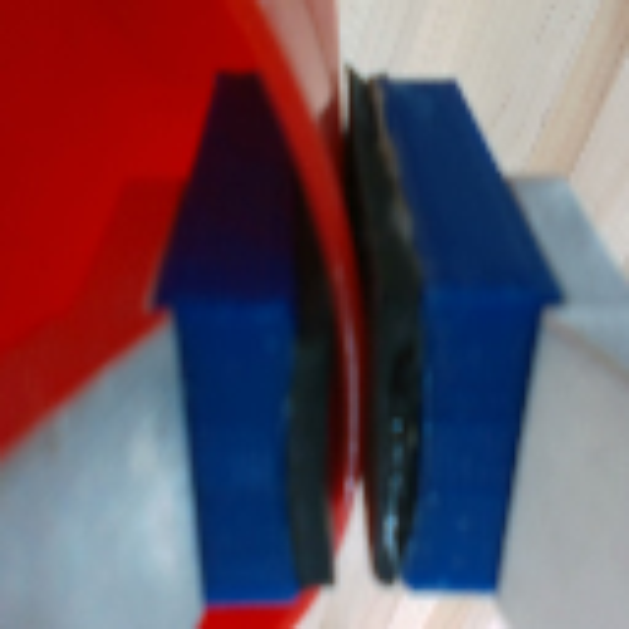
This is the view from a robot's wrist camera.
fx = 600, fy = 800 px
Taking depth into account, the spot at pixel (513, 120) and the spot at pixel (479, 105) are 2.5 centimeters apart.
Taking depth into account, the spot at pixel (597, 66) and the spot at pixel (557, 135) are 3.7 centimeters apart.
Taking depth into account, the spot at pixel (479, 31) and the spot at pixel (606, 194) are 13.2 centimeters apart.
The estimated depth of the spot at pixel (479, 105) from the camera is 38.0 centimeters.
The distance between the lens and the spot at pixel (479, 31) is 36.0 centimeters.
In this image, the depth of the spot at pixel (557, 135) is roughly 39.4 centimeters.
The spot at pixel (606, 194) lies at roughly 41.6 centimeters from the camera.
